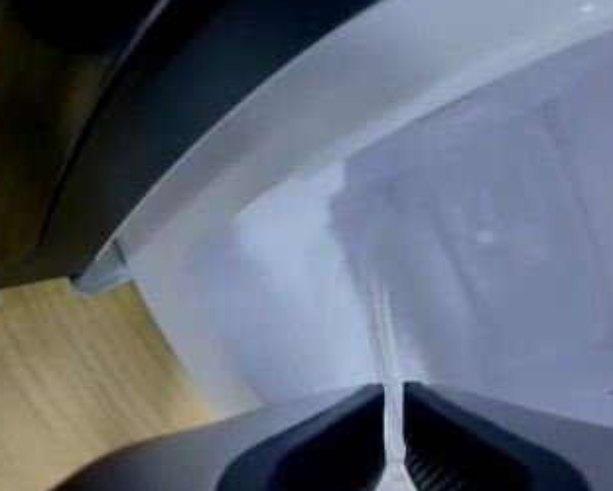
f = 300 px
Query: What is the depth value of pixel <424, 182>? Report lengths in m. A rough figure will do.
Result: 0.29m
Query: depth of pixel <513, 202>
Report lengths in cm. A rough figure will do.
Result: 25cm
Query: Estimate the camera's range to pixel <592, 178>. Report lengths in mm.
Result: 185mm
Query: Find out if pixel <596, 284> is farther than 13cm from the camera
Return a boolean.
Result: true
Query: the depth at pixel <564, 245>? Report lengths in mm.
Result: 236mm
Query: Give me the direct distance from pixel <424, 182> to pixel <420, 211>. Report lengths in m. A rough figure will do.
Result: 0.03m
